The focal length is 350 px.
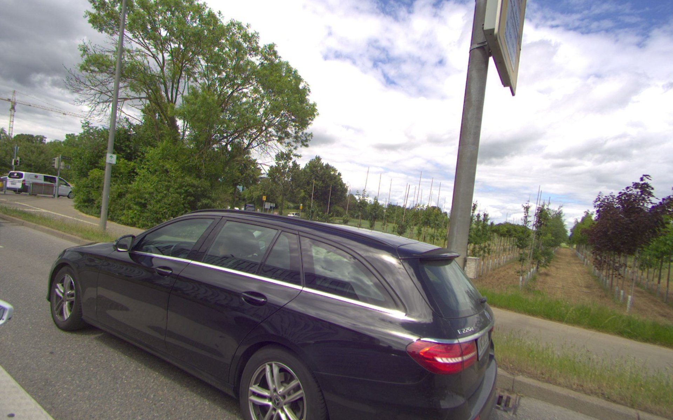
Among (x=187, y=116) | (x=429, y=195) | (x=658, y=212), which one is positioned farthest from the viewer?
(x=429, y=195)

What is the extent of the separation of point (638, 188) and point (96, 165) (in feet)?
91.4

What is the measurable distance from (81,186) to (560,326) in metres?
24.6

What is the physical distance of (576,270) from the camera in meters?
31.5

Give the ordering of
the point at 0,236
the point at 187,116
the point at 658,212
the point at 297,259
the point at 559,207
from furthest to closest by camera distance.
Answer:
the point at 559,207 → the point at 187,116 → the point at 658,212 → the point at 0,236 → the point at 297,259

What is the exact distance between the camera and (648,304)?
16722 mm

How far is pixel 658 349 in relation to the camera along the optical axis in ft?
27.4

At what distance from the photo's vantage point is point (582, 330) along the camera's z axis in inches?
359

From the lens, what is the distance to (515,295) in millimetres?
10829

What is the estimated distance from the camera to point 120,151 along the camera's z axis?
2150cm

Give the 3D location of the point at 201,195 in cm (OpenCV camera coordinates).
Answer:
(-725, -121, 1831)

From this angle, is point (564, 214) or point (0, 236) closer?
point (0, 236)

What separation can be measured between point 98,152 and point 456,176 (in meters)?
23.4

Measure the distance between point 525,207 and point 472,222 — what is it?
35.2 feet

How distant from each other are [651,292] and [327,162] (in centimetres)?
4795

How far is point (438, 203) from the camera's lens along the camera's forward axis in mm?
19522

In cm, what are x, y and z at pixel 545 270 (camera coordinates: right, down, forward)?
(1646, 387, 2746)

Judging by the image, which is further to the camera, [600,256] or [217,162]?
[600,256]

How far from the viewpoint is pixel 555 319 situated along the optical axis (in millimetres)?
9833

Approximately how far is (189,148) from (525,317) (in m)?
17.7

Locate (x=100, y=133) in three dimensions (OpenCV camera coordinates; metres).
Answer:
(-15.34, -5.37, 22.36)

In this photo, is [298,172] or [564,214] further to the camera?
[298,172]

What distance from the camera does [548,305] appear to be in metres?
10.4
